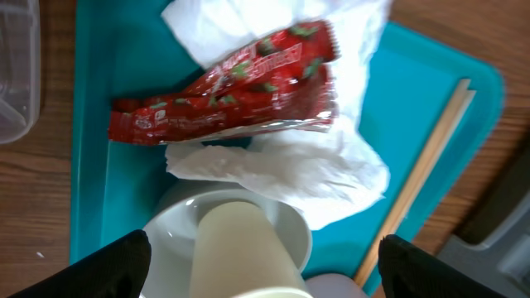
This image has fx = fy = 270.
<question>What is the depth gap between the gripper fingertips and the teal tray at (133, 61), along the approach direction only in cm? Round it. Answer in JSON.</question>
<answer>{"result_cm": 9}</answer>
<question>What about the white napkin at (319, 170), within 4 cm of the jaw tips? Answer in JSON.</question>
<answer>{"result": false}</answer>
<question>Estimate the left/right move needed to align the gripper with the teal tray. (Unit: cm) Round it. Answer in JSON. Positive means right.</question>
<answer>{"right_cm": -7}</answer>
